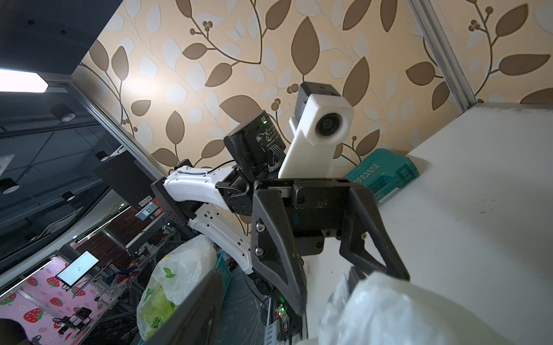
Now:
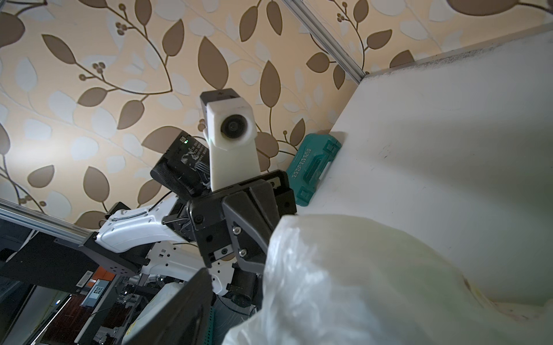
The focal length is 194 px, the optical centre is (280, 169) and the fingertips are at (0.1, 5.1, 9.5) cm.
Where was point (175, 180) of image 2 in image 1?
[245, 154]
